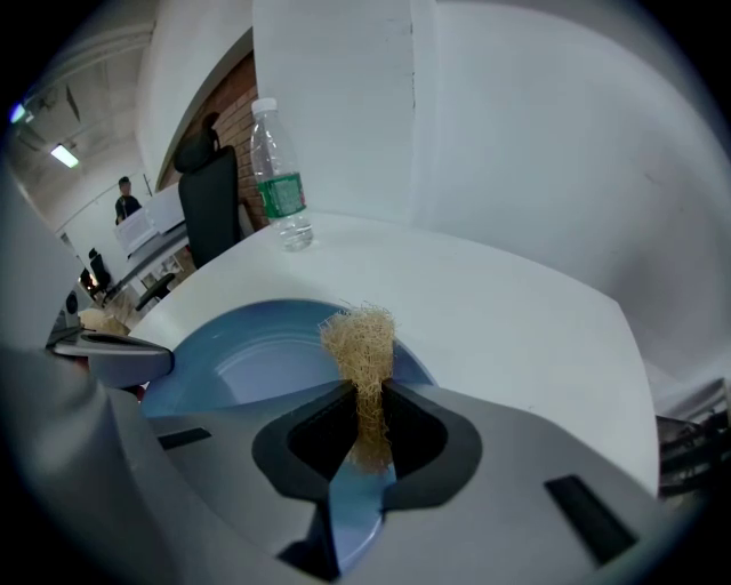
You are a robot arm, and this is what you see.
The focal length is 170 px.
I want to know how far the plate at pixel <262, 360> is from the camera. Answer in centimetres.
12.8
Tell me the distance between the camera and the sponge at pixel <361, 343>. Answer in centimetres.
10.0
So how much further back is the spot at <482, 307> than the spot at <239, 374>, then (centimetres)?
4.3
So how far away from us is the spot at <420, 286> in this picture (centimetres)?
19.1
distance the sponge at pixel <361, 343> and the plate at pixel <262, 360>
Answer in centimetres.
9.5
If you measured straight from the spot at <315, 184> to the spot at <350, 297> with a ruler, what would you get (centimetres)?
33.1
